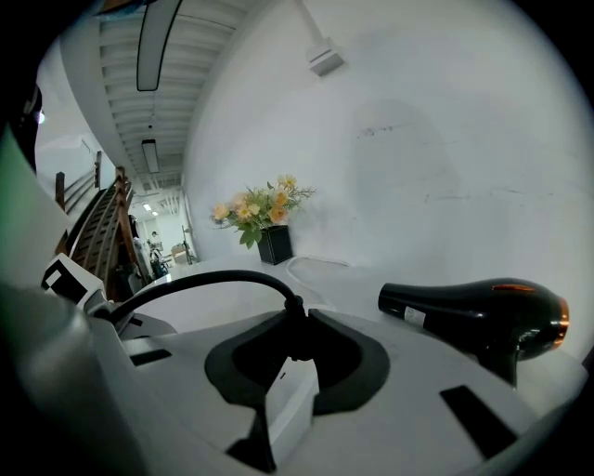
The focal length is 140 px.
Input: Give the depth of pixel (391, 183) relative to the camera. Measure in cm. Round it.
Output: Approx. 25 cm.
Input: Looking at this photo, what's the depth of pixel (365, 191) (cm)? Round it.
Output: Approx. 30 cm.
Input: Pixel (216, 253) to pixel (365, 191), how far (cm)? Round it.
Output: Approx. 158 cm.
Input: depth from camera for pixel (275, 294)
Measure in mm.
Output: Approx. 302 mm.
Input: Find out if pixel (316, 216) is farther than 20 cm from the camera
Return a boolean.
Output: True
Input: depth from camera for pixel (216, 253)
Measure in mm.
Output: Approx. 1433 mm.
